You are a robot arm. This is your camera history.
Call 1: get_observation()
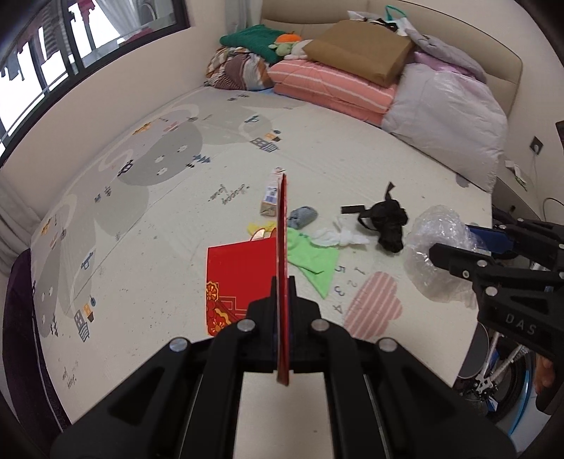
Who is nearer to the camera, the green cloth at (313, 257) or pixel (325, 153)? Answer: the green cloth at (313, 257)
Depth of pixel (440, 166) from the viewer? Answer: approximately 60.7 centimeters
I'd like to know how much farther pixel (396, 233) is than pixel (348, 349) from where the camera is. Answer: approximately 35.6 centimeters
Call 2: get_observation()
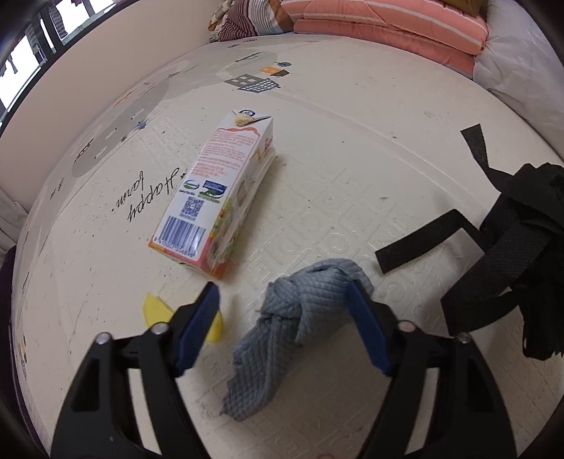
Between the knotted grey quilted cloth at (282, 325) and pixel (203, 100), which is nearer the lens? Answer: the knotted grey quilted cloth at (282, 325)
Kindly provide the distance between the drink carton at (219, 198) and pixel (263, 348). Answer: approximately 8.4 centimeters
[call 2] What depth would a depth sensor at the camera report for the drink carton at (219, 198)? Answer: approximately 11.6 centimeters
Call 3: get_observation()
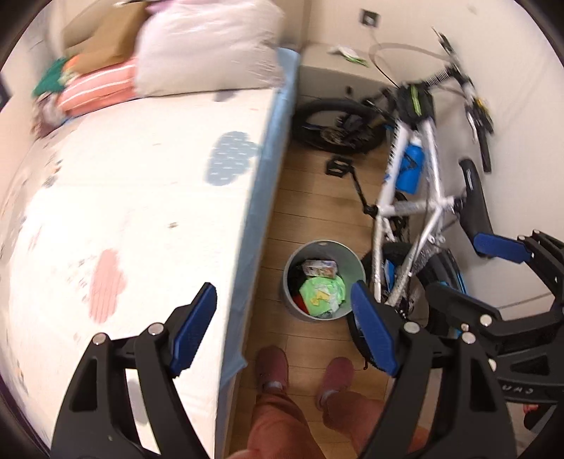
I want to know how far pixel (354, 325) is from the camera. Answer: approximately 68.0 centimeters
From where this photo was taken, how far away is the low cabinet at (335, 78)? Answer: approximately 68.6 centimeters
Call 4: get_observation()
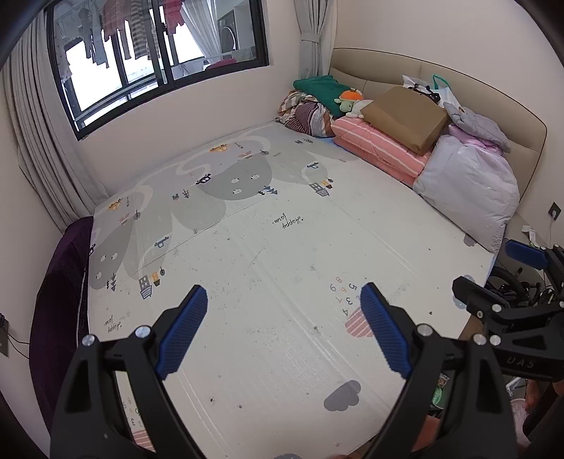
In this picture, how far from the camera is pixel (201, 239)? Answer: approximately 78.5 centimeters
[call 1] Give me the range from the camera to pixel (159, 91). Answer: approximately 98.7 centimeters
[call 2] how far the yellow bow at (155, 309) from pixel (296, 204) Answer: approximately 13.5 centimeters
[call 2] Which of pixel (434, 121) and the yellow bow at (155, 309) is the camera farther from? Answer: pixel (434, 121)
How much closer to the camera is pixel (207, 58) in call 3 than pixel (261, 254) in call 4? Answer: 29.3 centimeters
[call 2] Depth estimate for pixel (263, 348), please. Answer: approximately 9.9 centimeters
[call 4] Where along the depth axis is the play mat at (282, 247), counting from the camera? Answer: approximately 73.7 centimeters
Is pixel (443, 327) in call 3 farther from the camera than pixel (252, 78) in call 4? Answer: no
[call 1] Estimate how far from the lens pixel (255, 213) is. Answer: approximately 52.5 centimeters
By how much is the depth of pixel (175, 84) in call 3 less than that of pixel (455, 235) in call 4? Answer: 19.9 centimeters
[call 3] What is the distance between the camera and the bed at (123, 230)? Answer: approximately 36.0 centimeters
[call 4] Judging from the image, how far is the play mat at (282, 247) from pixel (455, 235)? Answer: approximately 72.6 centimeters
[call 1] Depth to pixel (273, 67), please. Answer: approximately 81.8 centimeters
